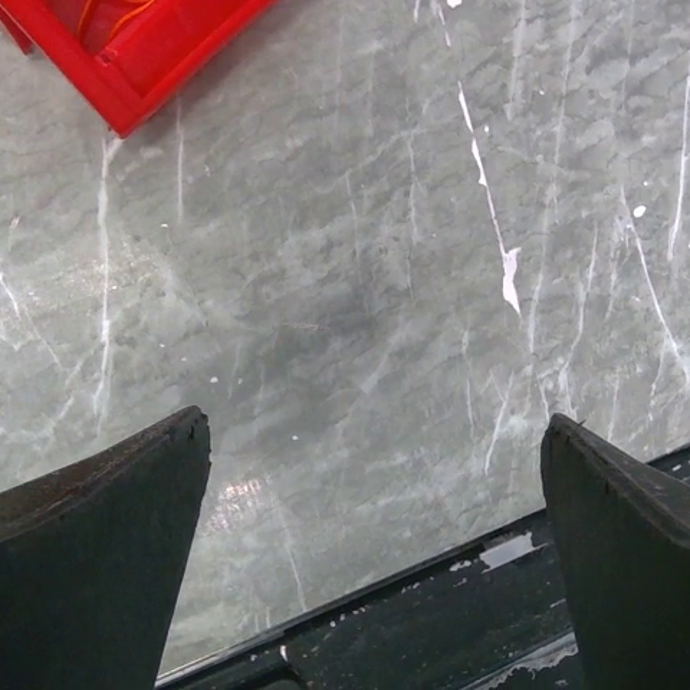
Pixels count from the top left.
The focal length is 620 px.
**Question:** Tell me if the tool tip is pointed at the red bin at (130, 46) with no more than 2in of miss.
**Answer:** Nope

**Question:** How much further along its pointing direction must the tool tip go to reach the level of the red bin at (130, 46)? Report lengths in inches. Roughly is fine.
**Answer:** 5in

